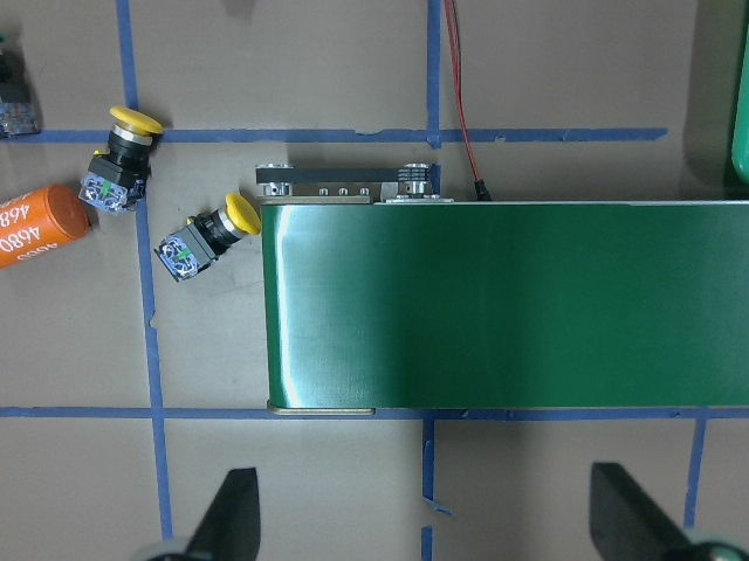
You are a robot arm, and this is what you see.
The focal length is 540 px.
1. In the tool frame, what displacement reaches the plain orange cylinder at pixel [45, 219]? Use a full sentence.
Using the gripper's own axes, the move from the fingertips to the plain orange cylinder at pixel [45, 219] is 10.4 inches to the left, 3.0 inches up and 10.0 inches forward.
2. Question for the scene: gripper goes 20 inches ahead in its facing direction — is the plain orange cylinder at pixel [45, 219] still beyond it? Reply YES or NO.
NO.
